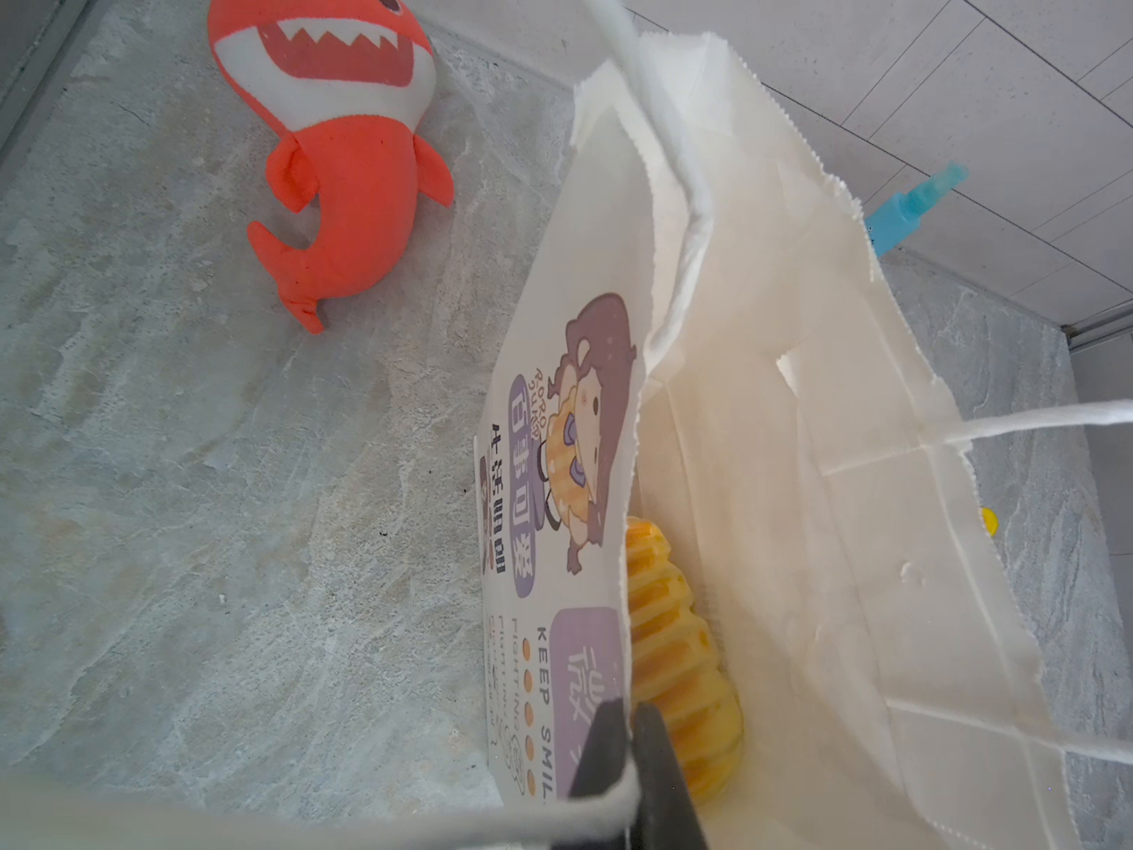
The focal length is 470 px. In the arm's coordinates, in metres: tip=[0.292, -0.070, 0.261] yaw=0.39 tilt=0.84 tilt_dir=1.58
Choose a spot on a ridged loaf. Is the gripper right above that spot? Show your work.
Ridged loaf: pixel (675, 648)
Going straight down, the gripper lands at: (560, 690)
Error right in the image: about 0.065 m
Error up in the image: about 0.003 m
Image right, in the arm's axes = (cos(yaw), sin(yaw)) = (cos(0.39), sin(0.39)) = (0.925, 0.380)
Image up, in the arm's axes = (-sin(yaw), cos(yaw)) = (-0.380, 0.925)
Move = error right * image right + error up * image up = 0.065 * (0.925, 0.380) + 0.003 * (-0.380, 0.925) = (0.059, 0.027) m
New position = tip + move = (0.292, -0.070) + (0.059, 0.027) = (0.351, -0.043) m
Distance to move = sqrt(0.059^2 + 0.027^2) = 0.065 m
Lined up (within 0.02 m)? 0.065 >= 0.02, so no
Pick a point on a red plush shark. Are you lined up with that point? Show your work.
Red plush shark: pixel (344, 146)
Going straight down, the gripper lands at: (560, 690)
Error right in the image: about -0.106 m
Error up in the image: about 0.274 m
Image right, in the arm's axes = (cos(yaw), sin(yaw)) = (cos(0.39), sin(0.39)) = (0.925, 0.380)
Image up, in the arm's axes = (-sin(yaw), cos(yaw)) = (-0.380, 0.925)
Move = error right * image right + error up * image up = -0.106 * (0.925, 0.380) + 0.274 * (-0.380, 0.925) = (-0.202, 0.213) m
New position = tip + move = (0.292, -0.070) + (-0.202, 0.213) = (0.090, 0.143) m
Distance to move = sqrt((-0.202)^2 + 0.213^2) = 0.294 m
Lined up (within 0.02 m)? 0.294 >= 0.02, so no
